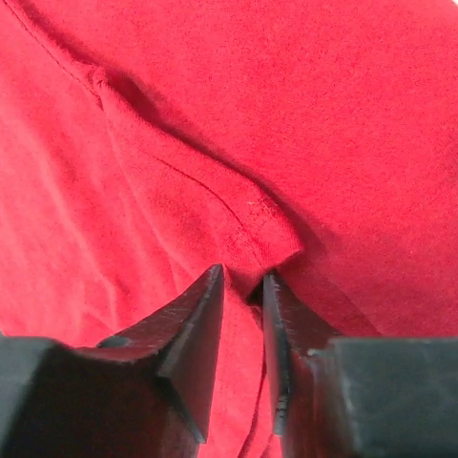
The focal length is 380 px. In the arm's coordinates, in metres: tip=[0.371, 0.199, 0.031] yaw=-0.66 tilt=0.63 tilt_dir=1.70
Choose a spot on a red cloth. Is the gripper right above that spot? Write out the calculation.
Red cloth: pixel (136, 143)
Spot straight below the gripper: (242, 273)
Gap right in the image ≈ -0.047 m
Gap up in the image ≈ 0.047 m
Image right, in the arm's axes = (cos(yaw), sin(yaw)) = (cos(-0.66), sin(-0.66)) = (0.790, -0.613)
Image up, in the arm's axes = (-sin(yaw), cos(yaw)) = (0.613, 0.790)
Move = gap right * image right + gap up * image up = -0.047 * (0.790, -0.613) + 0.047 * (0.613, 0.790) = (-0.008, 0.066) m
Target = tip + move = (0.371, 0.199) + (-0.008, 0.066) = (0.363, 0.265) m
Distance to move = sqrt((-0.008)^2 + 0.066^2) = 0.066 m
Lined up (within 0.02 m)? 0.066 >= 0.02, so no
